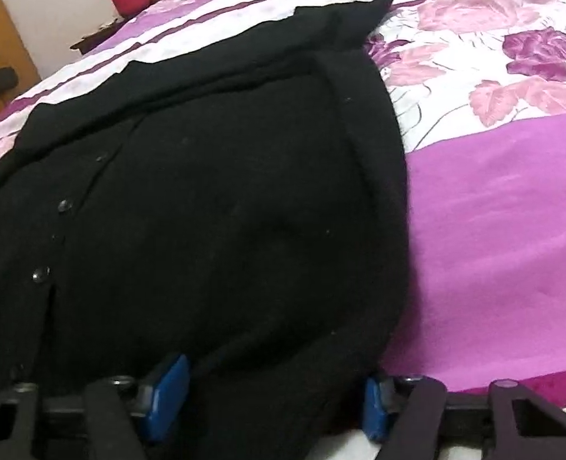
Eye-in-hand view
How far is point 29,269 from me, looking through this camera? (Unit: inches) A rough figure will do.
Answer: 9
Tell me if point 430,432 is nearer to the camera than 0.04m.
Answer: No.
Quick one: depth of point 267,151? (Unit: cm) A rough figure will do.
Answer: 22
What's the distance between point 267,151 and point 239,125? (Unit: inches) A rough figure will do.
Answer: 2
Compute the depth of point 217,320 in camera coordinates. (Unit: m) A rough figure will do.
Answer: 0.16
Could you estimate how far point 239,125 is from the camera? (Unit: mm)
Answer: 255
